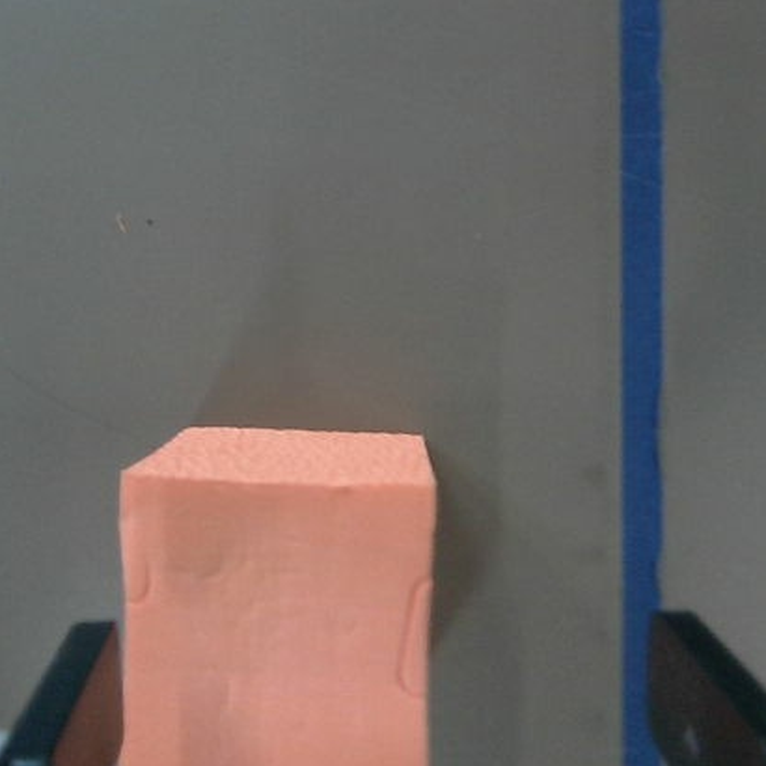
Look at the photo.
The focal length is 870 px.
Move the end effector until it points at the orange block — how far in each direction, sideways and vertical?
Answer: 1.8 centimeters left, 1.7 centimeters up.
